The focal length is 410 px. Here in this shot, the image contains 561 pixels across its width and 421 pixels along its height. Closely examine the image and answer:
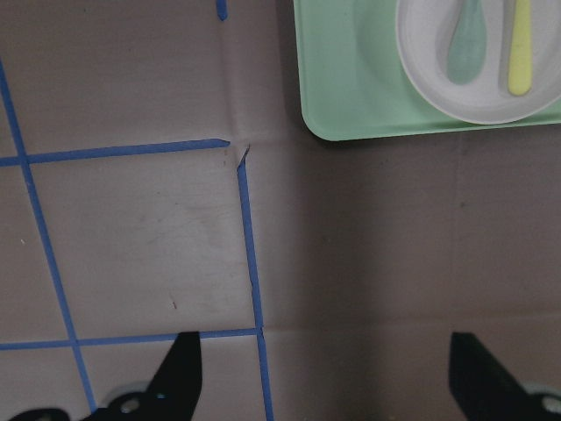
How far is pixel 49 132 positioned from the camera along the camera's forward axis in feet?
1.455

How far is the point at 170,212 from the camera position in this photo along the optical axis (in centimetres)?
46.7

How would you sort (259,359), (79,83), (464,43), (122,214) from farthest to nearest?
(259,359)
(122,214)
(79,83)
(464,43)

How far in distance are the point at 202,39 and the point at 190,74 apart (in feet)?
0.120

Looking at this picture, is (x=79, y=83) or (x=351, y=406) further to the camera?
(x=351, y=406)

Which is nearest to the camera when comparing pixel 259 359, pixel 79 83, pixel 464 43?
pixel 464 43

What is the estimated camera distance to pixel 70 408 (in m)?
0.549

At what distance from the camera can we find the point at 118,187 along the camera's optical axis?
460 mm

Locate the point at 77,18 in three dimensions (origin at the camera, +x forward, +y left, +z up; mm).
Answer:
(410, 210, 194)

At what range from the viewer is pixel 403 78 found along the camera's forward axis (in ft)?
1.351

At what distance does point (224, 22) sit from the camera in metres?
0.408

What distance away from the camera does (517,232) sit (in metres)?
0.461

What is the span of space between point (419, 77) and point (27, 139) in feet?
1.385

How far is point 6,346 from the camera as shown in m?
0.523

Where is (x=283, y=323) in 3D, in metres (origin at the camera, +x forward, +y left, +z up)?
(0.504, 0.001, -0.141)

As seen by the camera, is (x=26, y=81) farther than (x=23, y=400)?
No

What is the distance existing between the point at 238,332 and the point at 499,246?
328 mm

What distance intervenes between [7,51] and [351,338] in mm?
503

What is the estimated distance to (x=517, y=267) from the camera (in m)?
0.473

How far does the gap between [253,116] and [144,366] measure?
1.154 feet

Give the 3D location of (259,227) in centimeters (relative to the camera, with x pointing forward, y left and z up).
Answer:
(46.9, 2.9, -2.1)

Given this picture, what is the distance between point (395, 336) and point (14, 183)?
1.594 ft

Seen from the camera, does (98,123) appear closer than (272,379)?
Yes
